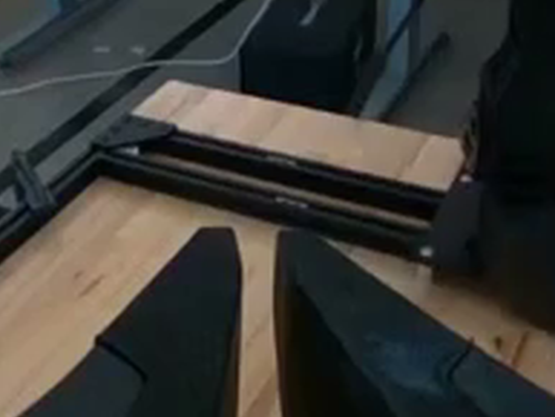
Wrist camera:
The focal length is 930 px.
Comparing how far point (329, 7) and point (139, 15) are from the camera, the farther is point (139, 15).
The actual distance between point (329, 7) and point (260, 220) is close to 2.08 m.
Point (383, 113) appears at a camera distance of 2.66 m.
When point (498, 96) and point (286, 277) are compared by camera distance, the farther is point (498, 96).
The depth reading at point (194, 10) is 3.32 m.
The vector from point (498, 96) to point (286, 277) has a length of 0.56 m.
